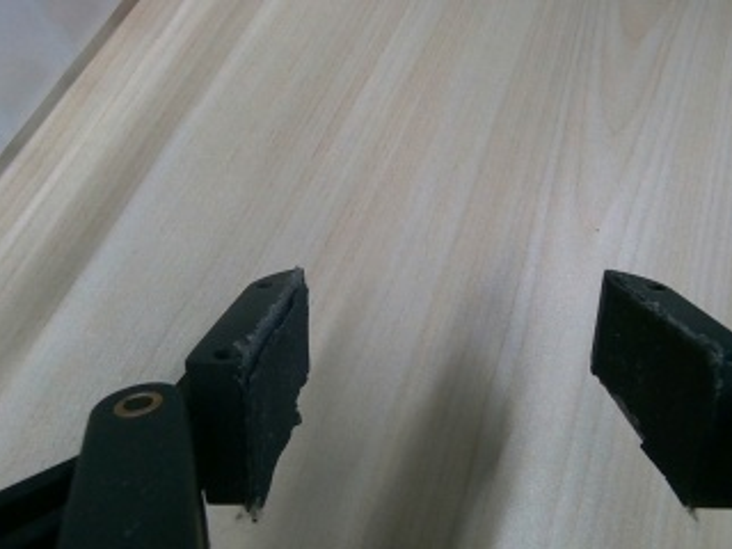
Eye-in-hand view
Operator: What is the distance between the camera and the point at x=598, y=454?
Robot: 124 millimetres.
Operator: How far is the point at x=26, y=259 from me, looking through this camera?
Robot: 128 millimetres.
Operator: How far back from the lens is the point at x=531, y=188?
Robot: 148 millimetres.
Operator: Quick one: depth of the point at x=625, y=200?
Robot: 150 millimetres.
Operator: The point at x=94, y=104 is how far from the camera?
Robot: 143 millimetres.
